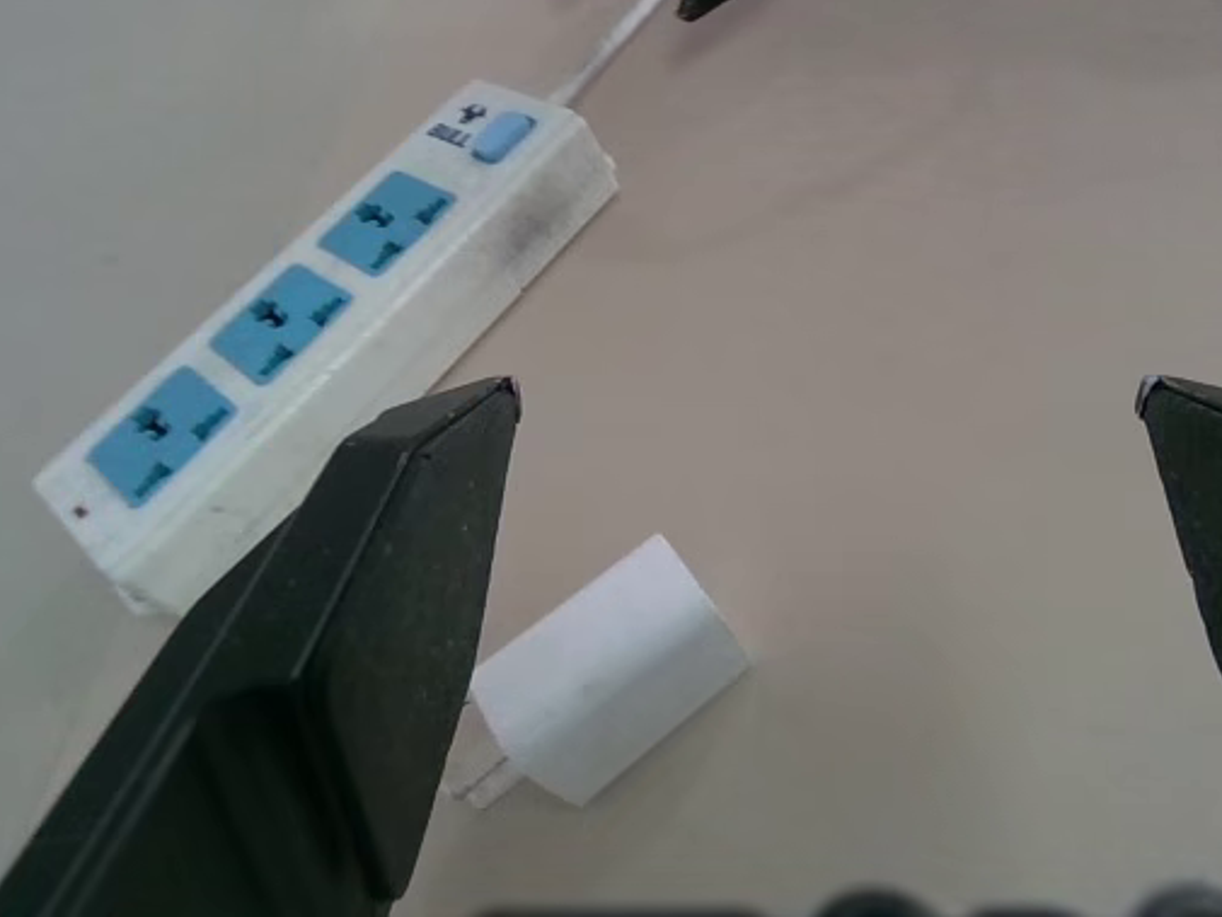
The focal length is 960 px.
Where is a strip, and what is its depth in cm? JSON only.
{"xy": [327, 339], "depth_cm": 25.7}
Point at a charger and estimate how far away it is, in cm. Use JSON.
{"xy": [608, 671], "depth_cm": 17.8}
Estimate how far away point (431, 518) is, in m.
0.077
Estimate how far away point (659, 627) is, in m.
0.181
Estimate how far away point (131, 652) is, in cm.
24.2
